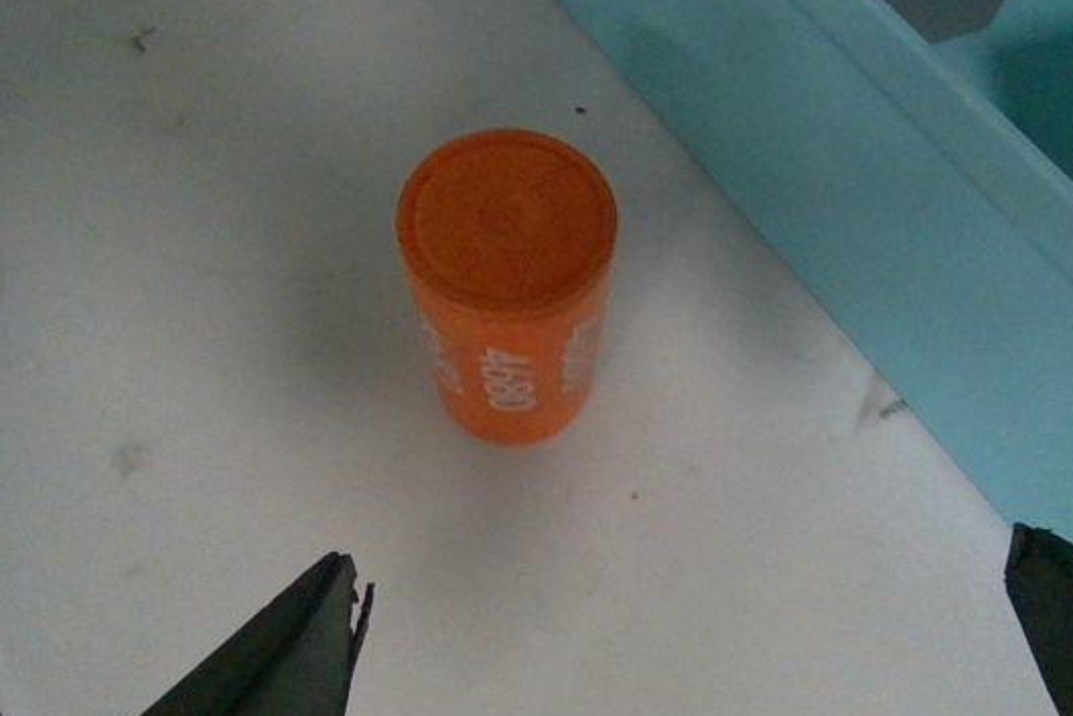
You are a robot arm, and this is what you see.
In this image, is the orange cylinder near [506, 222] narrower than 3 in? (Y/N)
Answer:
Y
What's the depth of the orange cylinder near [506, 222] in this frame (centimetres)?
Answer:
roughly 16.7 cm
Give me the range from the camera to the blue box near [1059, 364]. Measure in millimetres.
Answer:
roughly 173 mm
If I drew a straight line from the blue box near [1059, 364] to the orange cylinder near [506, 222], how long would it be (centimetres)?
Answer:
roughly 12.3 cm
